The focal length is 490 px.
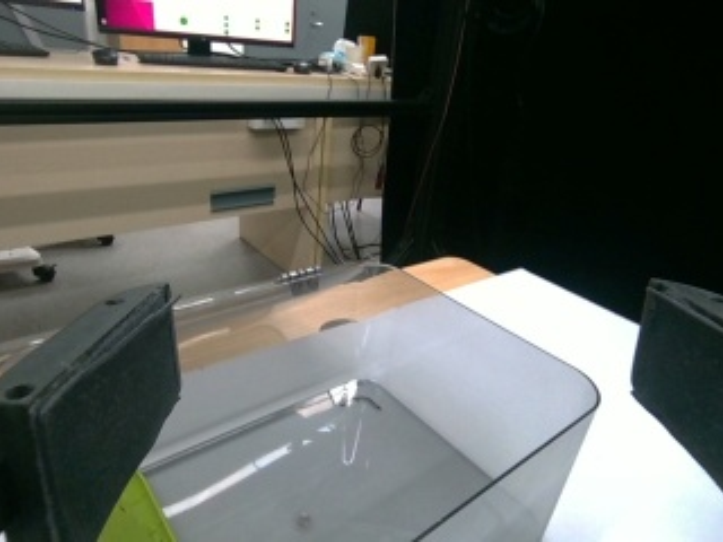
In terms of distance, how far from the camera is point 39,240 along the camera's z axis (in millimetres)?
1219

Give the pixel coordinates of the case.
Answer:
(136, 513)

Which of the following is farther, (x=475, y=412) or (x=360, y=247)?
(x=360, y=247)

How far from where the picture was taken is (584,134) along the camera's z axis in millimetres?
1260

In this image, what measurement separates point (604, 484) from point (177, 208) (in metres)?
1.32

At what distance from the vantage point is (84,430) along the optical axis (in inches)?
2.50

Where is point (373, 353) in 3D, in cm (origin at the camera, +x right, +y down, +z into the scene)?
(0.9, 6.2, 37.0)

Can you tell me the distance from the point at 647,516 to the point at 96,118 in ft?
3.23

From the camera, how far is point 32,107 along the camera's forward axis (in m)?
0.83

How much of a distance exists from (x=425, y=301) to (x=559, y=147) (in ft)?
3.88

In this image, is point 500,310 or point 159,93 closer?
point 500,310

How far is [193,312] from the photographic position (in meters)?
0.27

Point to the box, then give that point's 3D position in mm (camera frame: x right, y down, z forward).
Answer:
[439, 407], at (51, 90, 325)

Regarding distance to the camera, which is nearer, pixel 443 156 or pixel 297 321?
pixel 297 321

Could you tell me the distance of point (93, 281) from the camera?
171.1 cm

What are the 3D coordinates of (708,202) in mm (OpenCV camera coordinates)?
(745, -148, 1056)

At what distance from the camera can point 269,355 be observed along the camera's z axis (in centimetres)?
31.7

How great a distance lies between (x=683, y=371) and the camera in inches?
3.30

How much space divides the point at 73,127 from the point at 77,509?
131.3 cm
